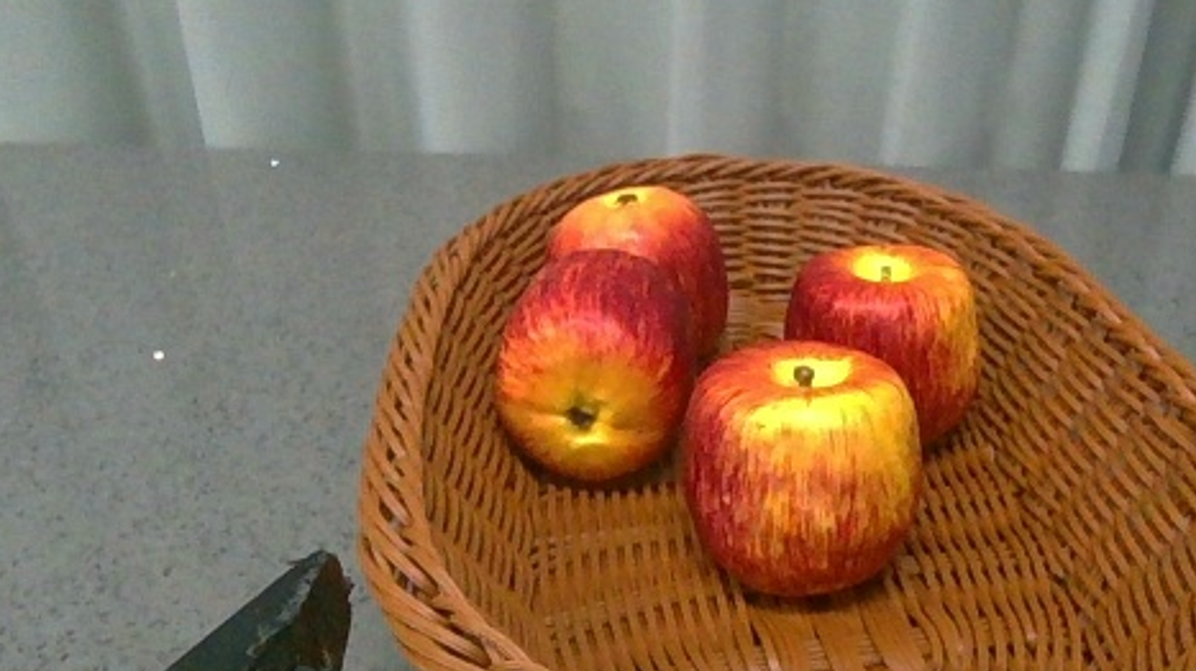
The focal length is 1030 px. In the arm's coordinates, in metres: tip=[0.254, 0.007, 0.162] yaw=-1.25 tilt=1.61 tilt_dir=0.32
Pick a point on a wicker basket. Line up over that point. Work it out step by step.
Wicker basket: at (1079, 621)
Going straight down, the gripper lands: below the image
Offset right in the image ≈ 0.111 m
Offset up in the image ≈ 0.138 m
Image right, in the arm's axes = (cos(yaw), sin(yaw)) = (cos(-1.25), sin(-1.25)) = (0.315, -0.949)
Image up, in the arm's axes = (-sin(yaw), cos(yaw)) = (0.949, 0.315)
Move = offset right × image right + offset up × image up = 0.111 × (0.315, -0.949) + 0.138 × (0.949, 0.315) = (0.166, -0.062) m
New position = tip + move = (0.254, 0.007) + (0.166, -0.062) = (0.420, -0.055) m
Length of the move = √(0.166² + (-0.062)²) = 0.177 m
Already lined up (within 0.02 m)? 0.177 ≥ 0.02, so no
